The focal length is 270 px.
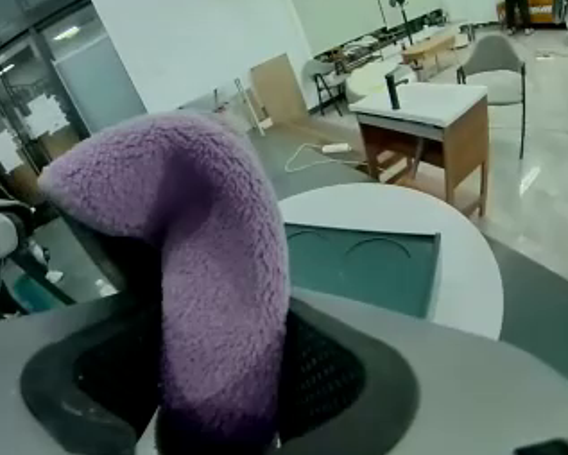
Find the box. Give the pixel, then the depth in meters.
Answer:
[359,267], 0.345 meters

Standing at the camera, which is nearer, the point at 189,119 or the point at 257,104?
the point at 189,119

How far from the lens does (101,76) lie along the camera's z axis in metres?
2.54

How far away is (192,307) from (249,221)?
0.03m

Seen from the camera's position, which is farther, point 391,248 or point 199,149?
point 391,248

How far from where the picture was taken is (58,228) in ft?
9.25

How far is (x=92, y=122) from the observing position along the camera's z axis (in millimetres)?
2780

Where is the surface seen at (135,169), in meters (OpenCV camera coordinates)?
(-0.039, -0.014, 0.064)

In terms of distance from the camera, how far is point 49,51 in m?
2.08

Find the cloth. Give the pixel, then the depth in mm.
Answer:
(205, 267), 78 mm

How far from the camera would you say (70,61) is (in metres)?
2.29

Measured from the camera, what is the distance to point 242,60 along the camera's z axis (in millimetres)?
2981

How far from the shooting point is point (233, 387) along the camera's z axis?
7.7 cm

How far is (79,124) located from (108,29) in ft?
4.42

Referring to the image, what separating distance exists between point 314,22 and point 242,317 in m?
4.42

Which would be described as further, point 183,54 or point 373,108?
point 183,54

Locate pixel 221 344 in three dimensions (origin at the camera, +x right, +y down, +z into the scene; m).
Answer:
(-0.017, 0.034, 0.077)

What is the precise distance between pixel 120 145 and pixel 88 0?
4.07 metres

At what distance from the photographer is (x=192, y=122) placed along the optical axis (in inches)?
2.77
